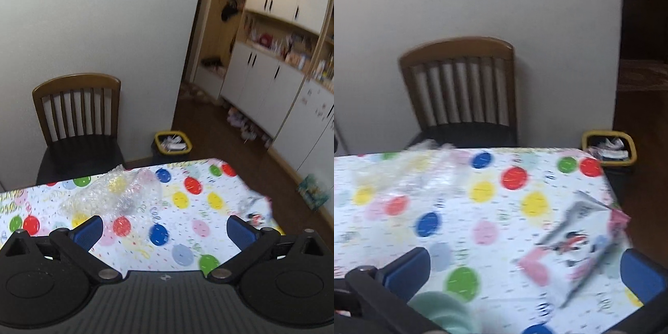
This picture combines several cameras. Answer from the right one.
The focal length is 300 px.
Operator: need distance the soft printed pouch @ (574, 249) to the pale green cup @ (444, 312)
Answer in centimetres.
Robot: 15.5 cm
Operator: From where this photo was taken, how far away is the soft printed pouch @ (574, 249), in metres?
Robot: 0.328 m
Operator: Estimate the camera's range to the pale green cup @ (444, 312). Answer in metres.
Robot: 0.268 m
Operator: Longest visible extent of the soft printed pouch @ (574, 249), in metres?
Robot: 0.124 m
